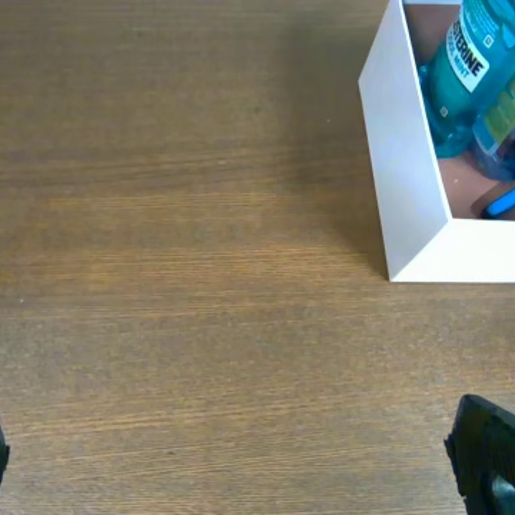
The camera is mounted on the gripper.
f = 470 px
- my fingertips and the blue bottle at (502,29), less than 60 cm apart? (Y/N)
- Y.
